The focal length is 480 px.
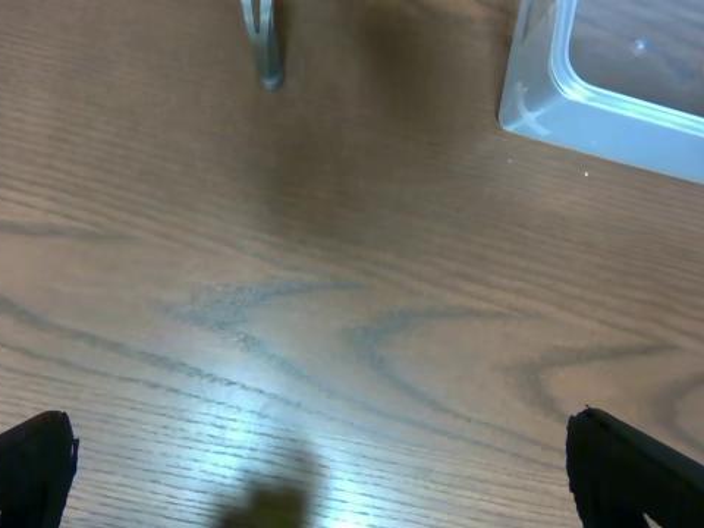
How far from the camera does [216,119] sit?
0.978 ft

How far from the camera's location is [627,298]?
1.060 ft

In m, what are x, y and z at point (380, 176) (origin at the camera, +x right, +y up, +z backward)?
(0.018, 0.056, -0.308)

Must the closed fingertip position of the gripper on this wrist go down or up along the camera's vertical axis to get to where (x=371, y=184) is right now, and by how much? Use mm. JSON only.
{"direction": "up", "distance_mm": 85}

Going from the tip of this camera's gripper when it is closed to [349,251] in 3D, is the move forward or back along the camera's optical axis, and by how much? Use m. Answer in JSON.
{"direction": "forward", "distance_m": 0.210}

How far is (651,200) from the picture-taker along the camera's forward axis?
1.069 feet

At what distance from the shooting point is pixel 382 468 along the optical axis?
12.03 inches

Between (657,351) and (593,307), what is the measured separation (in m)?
0.054

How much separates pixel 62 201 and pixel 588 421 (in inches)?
12.06

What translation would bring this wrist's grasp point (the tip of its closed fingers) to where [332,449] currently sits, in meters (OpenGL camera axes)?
(-0.008, -0.084, -0.208)

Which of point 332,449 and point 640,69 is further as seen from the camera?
point 640,69

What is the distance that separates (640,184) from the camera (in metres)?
0.325

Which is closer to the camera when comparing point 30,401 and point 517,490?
point 30,401

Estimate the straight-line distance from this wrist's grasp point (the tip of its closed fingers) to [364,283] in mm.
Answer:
212

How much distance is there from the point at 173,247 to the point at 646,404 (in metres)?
0.327

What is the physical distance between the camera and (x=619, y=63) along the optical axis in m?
0.323

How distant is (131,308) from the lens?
0.291 meters

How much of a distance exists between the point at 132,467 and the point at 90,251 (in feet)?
0.450

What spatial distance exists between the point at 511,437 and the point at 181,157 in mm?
279

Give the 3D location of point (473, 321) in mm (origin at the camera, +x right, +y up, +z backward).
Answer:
(78, -38, -313)

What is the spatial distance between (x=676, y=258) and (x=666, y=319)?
0.041 m

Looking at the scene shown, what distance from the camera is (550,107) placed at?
246 millimetres

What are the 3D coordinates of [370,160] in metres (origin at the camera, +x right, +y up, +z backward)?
(0.011, 0.066, -0.307)

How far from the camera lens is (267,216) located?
30.0 centimetres
